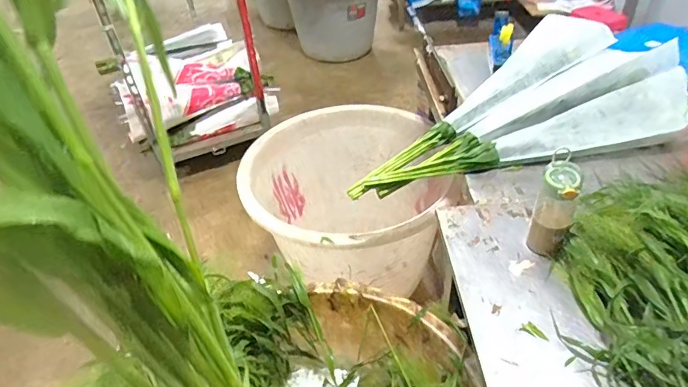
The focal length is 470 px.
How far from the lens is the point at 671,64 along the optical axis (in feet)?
3.725

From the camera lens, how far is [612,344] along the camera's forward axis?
717mm

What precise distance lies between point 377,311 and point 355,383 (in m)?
0.230

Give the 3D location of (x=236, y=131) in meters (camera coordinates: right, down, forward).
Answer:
(-0.536, -0.312, 2.408)

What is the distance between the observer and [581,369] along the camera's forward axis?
28.34 inches

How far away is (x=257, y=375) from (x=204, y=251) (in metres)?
1.248

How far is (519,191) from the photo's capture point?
105.3 cm

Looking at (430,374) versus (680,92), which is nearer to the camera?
(430,374)

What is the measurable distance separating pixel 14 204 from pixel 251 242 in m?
1.976

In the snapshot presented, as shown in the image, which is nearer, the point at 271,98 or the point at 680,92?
the point at 680,92

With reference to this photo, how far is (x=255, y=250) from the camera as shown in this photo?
201.7 centimetres

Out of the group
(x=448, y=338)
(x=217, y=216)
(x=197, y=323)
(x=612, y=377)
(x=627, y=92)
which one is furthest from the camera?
(x=217, y=216)

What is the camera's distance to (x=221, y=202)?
2266 mm

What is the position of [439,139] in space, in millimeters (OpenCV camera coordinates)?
(242, -136, 1170)

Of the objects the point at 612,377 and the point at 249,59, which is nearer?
the point at 612,377

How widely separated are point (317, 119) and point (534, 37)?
0.767 meters

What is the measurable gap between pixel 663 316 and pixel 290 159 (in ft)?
4.197

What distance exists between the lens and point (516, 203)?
40.33 inches

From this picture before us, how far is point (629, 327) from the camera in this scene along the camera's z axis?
0.704 metres

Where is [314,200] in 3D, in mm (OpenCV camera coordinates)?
(-114, 26, 1887)

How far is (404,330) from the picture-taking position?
1087 mm

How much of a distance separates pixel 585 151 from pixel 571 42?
0.408 metres

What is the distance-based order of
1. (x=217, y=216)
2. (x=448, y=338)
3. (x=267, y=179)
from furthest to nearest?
(x=217, y=216) → (x=267, y=179) → (x=448, y=338)
